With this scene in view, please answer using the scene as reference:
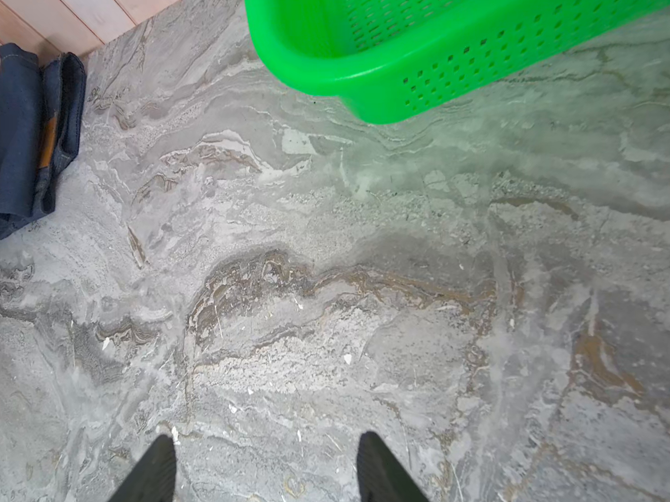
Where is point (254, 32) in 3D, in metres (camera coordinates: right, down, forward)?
(-0.046, -0.111, 0.179)

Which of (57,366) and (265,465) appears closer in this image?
(265,465)

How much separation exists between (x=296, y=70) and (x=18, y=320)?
435 millimetres

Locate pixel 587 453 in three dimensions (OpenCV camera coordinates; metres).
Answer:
(0.115, 0.090, 0.184)

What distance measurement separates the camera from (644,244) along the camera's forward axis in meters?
0.200

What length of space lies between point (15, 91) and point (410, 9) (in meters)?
0.460

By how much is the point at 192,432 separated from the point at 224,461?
0.113ft

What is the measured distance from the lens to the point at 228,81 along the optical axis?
31.1cm

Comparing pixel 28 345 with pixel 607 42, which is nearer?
pixel 607 42

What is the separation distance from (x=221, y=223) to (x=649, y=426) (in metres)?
0.272

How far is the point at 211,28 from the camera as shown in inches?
13.27

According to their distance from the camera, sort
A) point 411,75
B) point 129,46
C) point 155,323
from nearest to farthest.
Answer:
point 411,75
point 155,323
point 129,46

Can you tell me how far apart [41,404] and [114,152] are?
27.3 cm

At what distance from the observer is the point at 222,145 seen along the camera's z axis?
11.61 inches

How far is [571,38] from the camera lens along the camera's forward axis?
8.20 inches

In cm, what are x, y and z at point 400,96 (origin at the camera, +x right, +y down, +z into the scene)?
(3.3, -8.2, 20.4)

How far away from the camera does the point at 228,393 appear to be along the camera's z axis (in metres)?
0.236

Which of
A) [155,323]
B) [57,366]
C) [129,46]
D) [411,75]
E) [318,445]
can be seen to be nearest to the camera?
[411,75]

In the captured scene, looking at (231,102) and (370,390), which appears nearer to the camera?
(370,390)

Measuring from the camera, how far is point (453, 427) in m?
0.198

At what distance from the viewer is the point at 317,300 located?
236mm

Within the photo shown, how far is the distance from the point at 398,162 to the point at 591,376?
0.149 metres

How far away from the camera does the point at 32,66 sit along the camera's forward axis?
362mm
